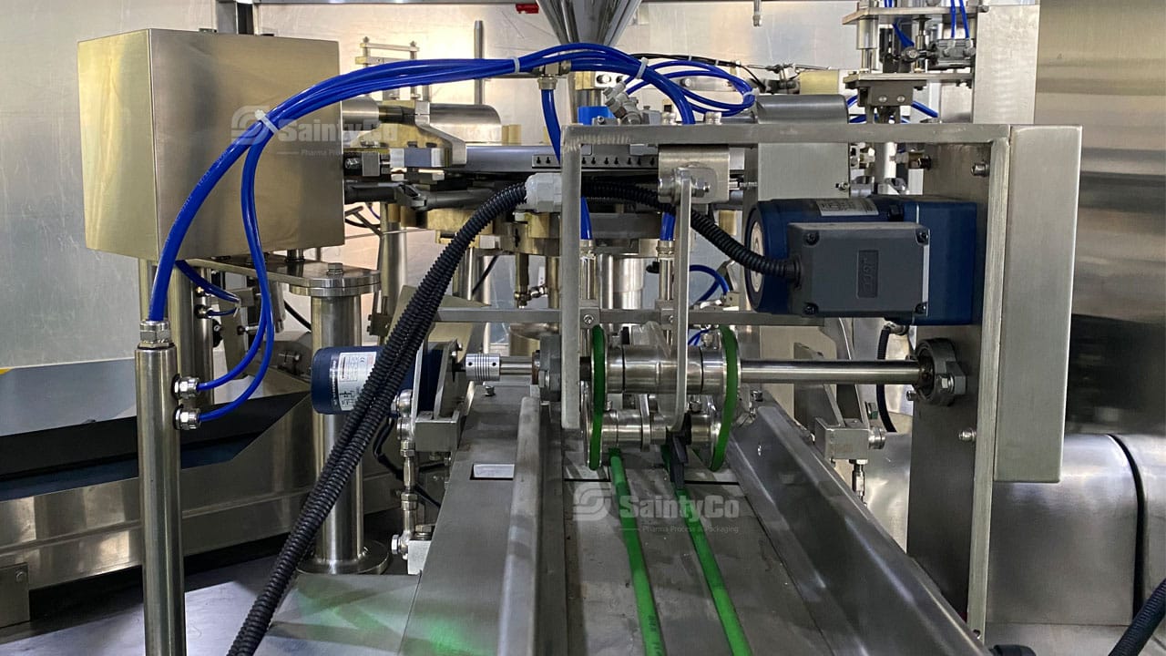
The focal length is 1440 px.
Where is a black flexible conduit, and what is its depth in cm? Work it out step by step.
Pixel: (698, 224)
Opposite edges: (586, 179), (795, 275)
Span in the image = √((795 − 586)² + (275 − 179)²) = 230 px
Actual span ≈ 19.4 cm
Distance = focal length × actual span ÷ span in the image = 1440 × 19.4 ÷ 230 = 121.5 cm
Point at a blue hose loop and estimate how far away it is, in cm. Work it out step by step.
Pixel: (349, 90)
Opposite edges: (153, 286), (721, 71)
Span in the image = √((721 − 153)² + (286 − 71)²) = 607 px
Actual span ≈ 63.8 cm
Distance = focal length × actual span ÷ span in the image = 1440 × 63.8 ÷ 607 = 151.4 cm
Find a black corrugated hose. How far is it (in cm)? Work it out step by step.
Pixel: (367, 415)
Opposite edges: (234, 654), (515, 185)
Span in the image = √((515 − 234)² + (654 − 185)²) = 547 px
Actual span ≈ 49.2 cm
Distance = focal length × actual span ÷ span in the image = 1440 × 49.2 ÷ 547 = 129.5 cm
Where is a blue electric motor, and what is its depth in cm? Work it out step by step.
Pixel: (918, 210)
Opposite edges: (745, 233), (976, 260)
Span in the image = √((976 − 745)² + (260 − 233)²) = 233 px
Actual span ≈ 18.7 cm
Distance = focal length × actual span ÷ span in the image = 1440 × 18.7 ÷ 233 = 115.6 cm
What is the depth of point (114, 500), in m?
2.033
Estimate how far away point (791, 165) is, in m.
1.167
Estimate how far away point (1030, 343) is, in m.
1.128
